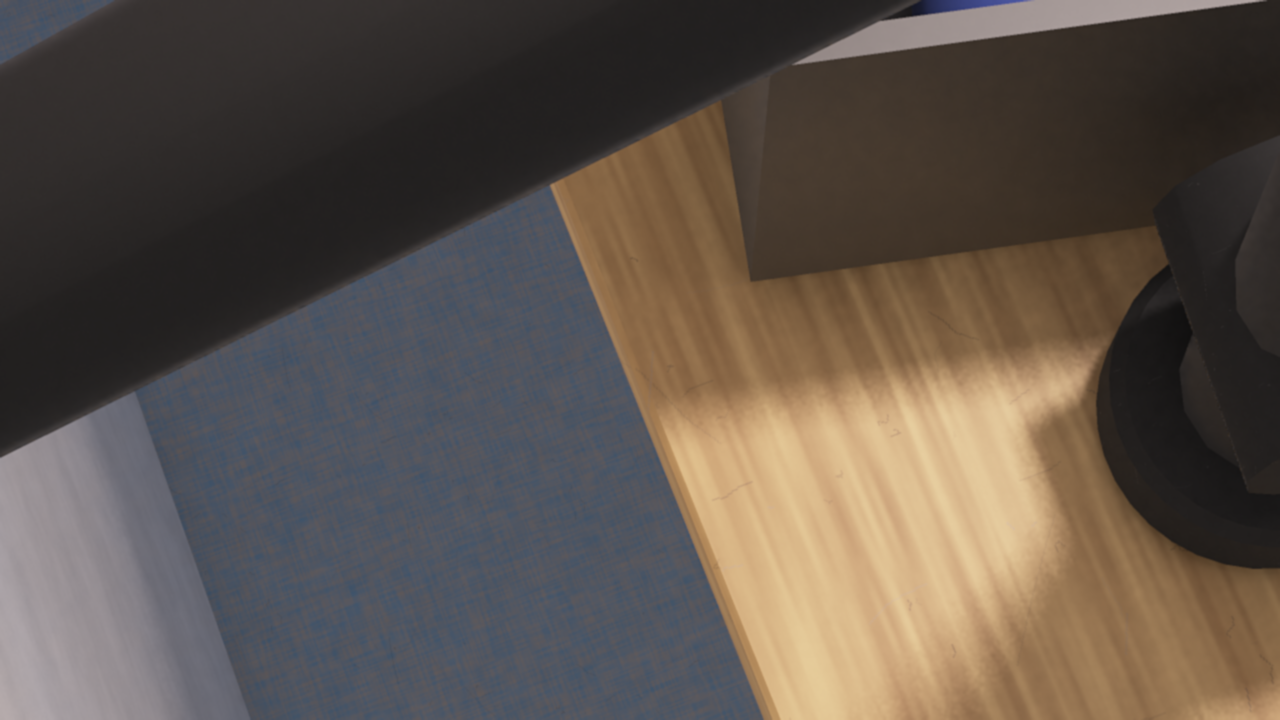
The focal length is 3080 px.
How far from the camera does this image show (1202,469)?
0.864m

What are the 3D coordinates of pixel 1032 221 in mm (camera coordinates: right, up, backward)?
(115, 40, -900)

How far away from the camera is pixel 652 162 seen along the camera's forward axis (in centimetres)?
93.0

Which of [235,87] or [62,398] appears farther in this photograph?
[62,398]

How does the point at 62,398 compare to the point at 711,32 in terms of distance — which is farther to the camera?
the point at 62,398

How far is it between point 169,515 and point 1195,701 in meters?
0.980

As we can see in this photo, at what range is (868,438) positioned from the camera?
0.905 meters

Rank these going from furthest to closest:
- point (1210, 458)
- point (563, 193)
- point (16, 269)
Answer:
point (563, 193), point (1210, 458), point (16, 269)

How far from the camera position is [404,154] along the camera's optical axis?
0.438 m

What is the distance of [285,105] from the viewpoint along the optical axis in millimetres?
437

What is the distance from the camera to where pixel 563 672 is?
181.8 centimetres

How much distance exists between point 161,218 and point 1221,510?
0.477 metres

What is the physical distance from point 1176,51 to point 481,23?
1.288ft

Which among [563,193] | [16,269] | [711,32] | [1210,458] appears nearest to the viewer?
[711,32]

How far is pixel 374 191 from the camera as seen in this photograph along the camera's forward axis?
442mm

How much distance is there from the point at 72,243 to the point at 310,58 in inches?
1.92

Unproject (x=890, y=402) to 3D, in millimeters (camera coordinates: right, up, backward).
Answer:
(74, -13, -908)

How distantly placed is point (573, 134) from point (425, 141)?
2.1cm

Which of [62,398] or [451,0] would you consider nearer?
[451,0]

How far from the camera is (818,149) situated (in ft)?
2.674

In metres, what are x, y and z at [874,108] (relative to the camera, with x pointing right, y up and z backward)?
(0.060, 0.065, -0.791)

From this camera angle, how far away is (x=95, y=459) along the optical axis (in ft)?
4.600

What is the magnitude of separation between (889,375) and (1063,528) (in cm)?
6.8
